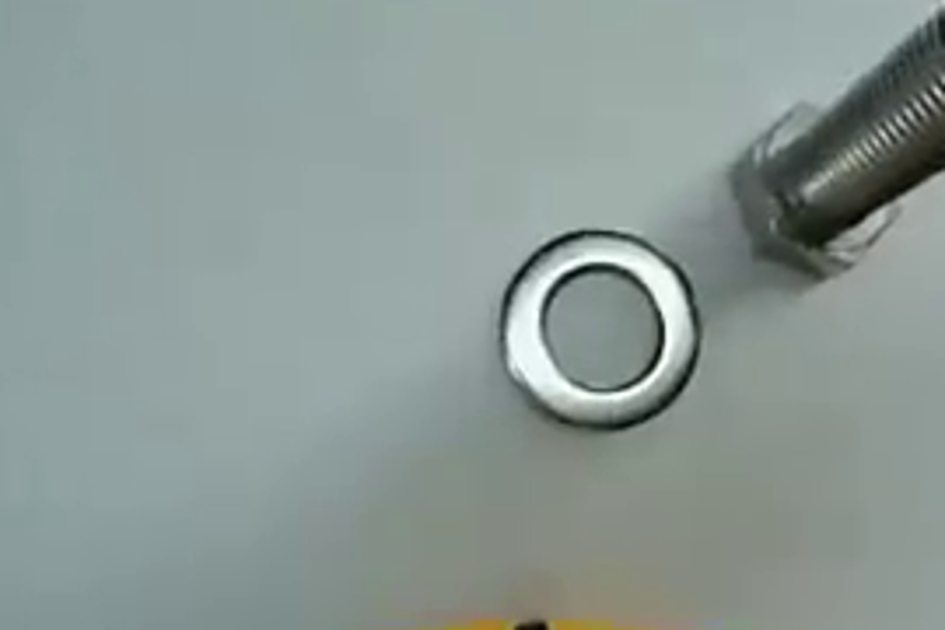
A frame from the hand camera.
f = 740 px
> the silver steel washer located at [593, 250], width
3.6 centimeters
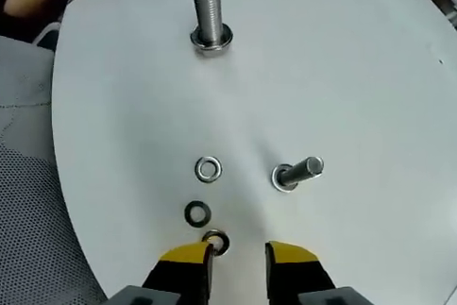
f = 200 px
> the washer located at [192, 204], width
1.9 centimeters
